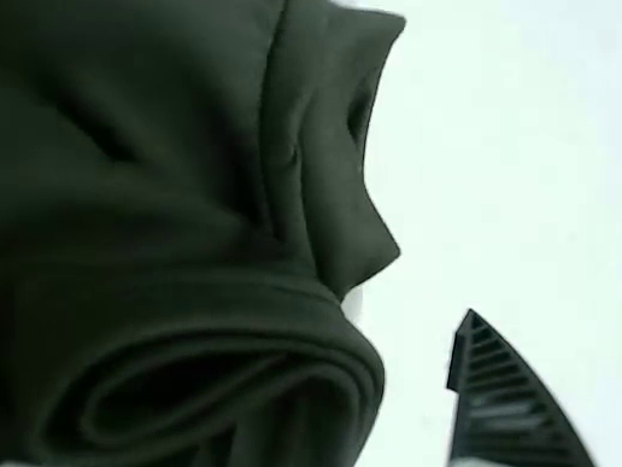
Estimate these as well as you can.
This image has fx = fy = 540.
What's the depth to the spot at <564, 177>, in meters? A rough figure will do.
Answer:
Approximately 0.25 m.
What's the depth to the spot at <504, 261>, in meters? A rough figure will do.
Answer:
Approximately 0.24 m.
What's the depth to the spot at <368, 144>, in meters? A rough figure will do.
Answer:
Approximately 0.21 m.
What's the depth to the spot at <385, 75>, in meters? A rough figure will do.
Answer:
Approximately 0.22 m.
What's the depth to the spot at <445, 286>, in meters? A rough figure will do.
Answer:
Approximately 0.23 m.
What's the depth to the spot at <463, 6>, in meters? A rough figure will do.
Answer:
Approximately 0.23 m.
